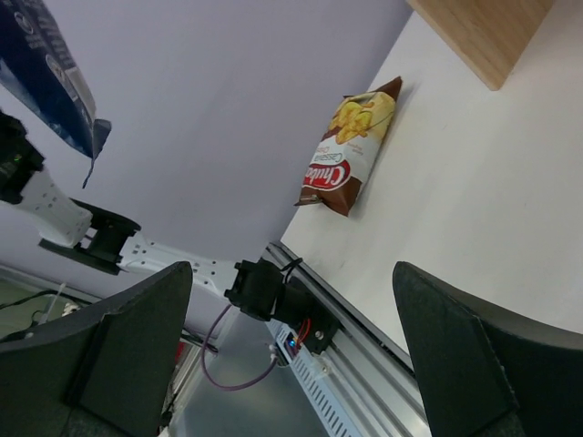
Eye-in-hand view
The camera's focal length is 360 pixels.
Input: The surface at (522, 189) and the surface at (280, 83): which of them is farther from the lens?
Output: As for the surface at (522, 189) and the surface at (280, 83), the farther away is the surface at (280, 83).
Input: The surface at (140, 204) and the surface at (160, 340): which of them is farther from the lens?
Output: As for the surface at (140, 204) and the surface at (160, 340), the farther away is the surface at (140, 204).
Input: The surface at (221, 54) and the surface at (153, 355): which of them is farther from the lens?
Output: As for the surface at (221, 54) and the surface at (153, 355), the farther away is the surface at (221, 54).
